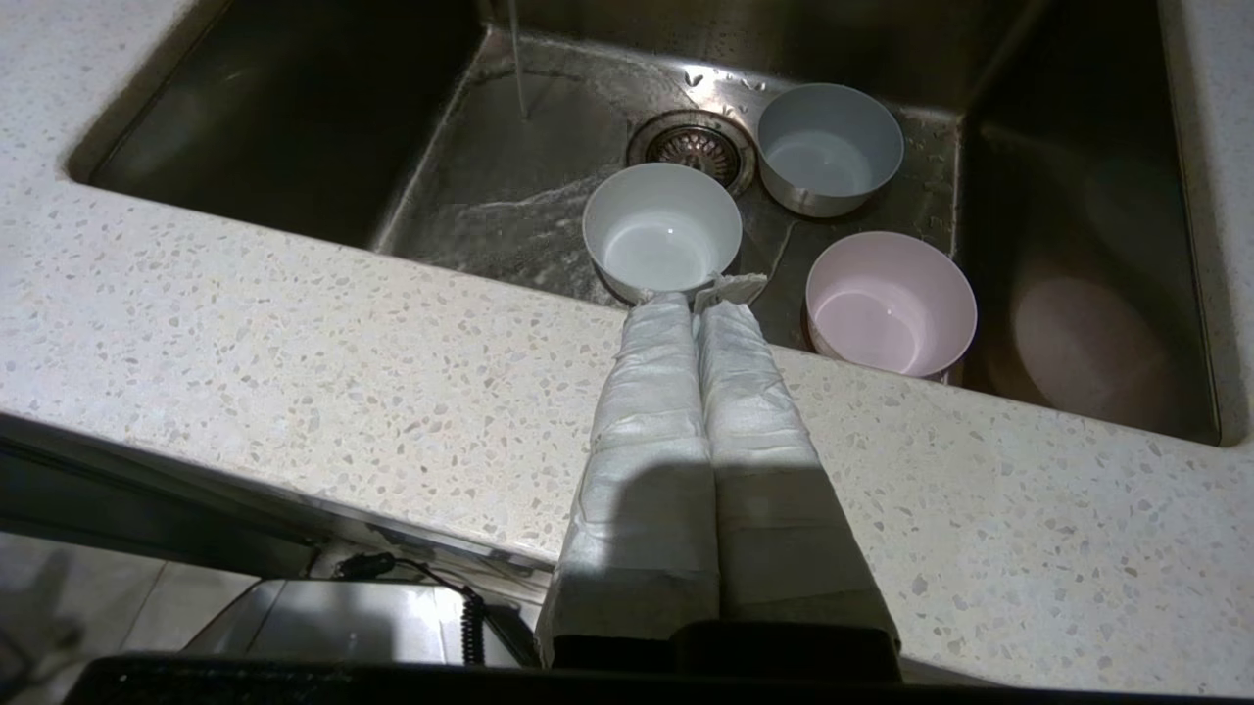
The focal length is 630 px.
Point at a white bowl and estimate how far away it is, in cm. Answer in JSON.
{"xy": [659, 211], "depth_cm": 53.5}
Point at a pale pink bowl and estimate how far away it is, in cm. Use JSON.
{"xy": [890, 300], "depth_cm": 52.9}
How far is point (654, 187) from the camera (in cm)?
53.2
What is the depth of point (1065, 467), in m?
0.218
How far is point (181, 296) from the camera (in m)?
0.242
